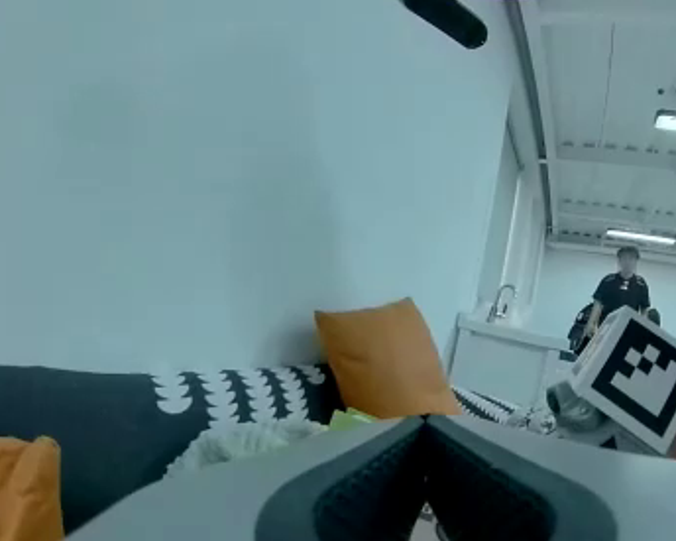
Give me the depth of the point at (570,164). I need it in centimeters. ~259.2 centimeters.
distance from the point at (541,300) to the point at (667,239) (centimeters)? ~247.4 centimeters.
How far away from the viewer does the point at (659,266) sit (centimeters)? ~326.8 centimeters.
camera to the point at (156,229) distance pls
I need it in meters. ~0.392 meters.
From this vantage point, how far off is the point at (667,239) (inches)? ~110.9 inches.
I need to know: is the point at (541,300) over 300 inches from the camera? No.
